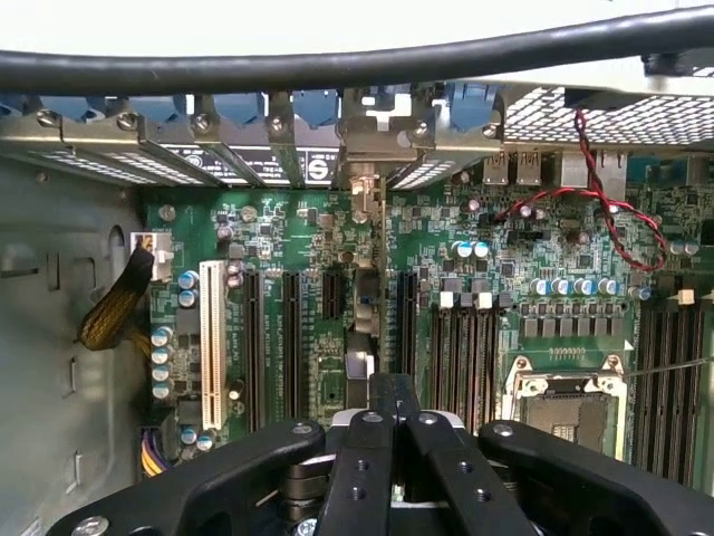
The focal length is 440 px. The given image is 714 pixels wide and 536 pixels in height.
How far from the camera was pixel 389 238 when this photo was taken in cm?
23.9

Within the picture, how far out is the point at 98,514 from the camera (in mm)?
74

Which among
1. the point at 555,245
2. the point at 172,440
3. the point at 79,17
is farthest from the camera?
the point at 555,245

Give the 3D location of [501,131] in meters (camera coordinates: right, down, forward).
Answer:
(0.043, -0.042, 0.129)

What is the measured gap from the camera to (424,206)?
23.9cm

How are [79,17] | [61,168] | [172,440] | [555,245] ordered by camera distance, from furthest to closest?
[555,245] > [172,440] > [61,168] > [79,17]

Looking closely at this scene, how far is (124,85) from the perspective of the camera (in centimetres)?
8.0

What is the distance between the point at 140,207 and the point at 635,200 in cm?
27.5

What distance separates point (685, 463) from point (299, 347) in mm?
243

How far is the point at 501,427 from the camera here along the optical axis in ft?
0.365

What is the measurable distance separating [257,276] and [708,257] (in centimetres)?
26.0

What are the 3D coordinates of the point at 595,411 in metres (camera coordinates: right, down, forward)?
(0.139, 0.081, 0.254)

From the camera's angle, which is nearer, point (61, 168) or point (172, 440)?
point (61, 168)

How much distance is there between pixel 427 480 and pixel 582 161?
0.184 m

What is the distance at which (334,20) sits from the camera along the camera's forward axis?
0.263ft

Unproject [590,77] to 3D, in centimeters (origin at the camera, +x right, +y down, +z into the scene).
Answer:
(4.7, -3.9, 8.6)

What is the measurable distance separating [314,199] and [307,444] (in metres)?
0.156

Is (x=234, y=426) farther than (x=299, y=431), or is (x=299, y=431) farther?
(x=234, y=426)

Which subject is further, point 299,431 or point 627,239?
point 627,239

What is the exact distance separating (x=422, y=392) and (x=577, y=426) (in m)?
0.096

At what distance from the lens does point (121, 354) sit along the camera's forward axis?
0.702 feet

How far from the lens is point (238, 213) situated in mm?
232

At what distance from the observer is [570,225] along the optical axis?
243mm
